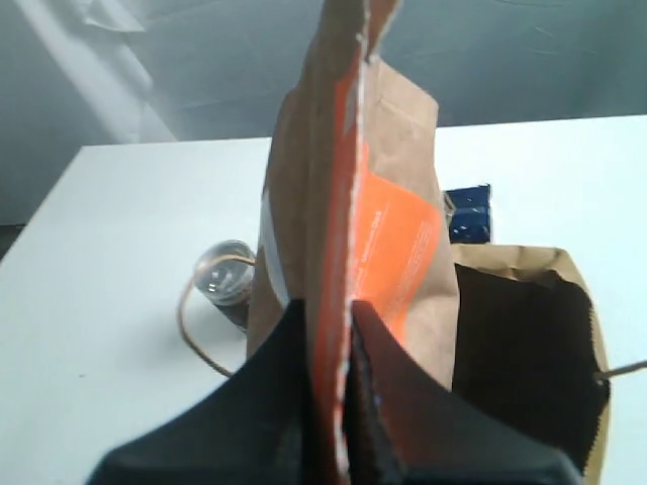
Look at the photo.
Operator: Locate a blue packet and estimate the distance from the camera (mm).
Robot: <466, 211>, 667 millimetres
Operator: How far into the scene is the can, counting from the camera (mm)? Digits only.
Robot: 572
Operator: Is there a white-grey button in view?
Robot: Nope.
